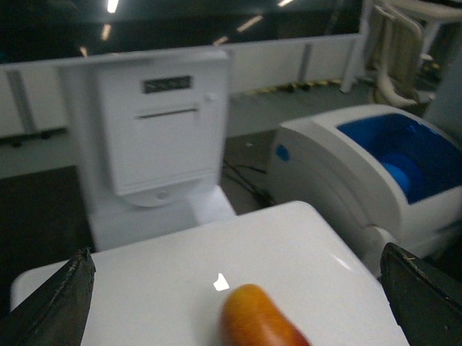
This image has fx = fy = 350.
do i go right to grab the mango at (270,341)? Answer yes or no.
Yes.

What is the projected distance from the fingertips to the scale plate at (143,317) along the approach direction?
Close to 5.4in.

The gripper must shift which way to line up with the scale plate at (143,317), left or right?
Pretty sure it's left.

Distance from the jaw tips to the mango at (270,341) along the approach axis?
3.3in along the approach axis.

